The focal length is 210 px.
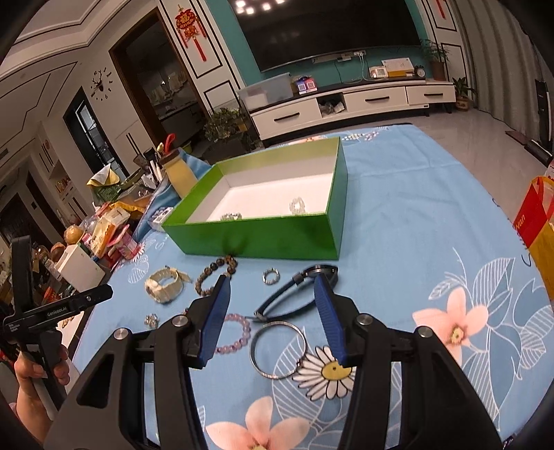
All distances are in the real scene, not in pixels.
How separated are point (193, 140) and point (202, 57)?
1882 mm

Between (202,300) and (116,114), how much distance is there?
326.9cm

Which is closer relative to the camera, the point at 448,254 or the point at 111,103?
the point at 448,254

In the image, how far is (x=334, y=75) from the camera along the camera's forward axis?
1645 millimetres

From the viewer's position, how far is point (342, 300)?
0.09 metres

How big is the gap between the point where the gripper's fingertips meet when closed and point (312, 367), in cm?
10.8

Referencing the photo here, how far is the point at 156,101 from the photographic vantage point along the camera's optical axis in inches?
126.17

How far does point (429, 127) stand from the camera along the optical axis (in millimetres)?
1313

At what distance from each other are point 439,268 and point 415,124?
6.163 feet

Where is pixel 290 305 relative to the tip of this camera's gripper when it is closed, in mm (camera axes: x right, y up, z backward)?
(17, -52, -96)

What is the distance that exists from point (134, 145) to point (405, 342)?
327.0cm

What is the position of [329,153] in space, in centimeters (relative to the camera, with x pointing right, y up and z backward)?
(10.0, 13.0, -36.1)

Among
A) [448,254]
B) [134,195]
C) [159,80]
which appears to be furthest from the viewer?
[159,80]

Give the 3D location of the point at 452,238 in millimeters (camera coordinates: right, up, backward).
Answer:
(221, -16, -195)

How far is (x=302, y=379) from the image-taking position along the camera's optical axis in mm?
158

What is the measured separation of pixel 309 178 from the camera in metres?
0.40

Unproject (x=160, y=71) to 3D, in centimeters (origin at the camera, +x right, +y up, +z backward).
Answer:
(-222.1, 302.4, -290.9)

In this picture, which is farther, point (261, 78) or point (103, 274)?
point (261, 78)

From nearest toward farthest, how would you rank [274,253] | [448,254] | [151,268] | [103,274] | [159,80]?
[448,254], [274,253], [151,268], [103,274], [159,80]

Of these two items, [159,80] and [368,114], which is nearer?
[368,114]

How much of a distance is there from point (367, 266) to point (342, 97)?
1.83 metres

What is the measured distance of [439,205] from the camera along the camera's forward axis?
23.7cm

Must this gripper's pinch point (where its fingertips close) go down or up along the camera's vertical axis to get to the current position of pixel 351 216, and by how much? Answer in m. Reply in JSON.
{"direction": "up", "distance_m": 0.050}

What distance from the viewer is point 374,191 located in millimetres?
312

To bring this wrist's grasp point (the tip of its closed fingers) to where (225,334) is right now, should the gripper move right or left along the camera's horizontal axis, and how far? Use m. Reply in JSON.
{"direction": "left", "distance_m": 0.057}

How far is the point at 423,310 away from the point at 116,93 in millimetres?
3331

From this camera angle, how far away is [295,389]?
152 millimetres
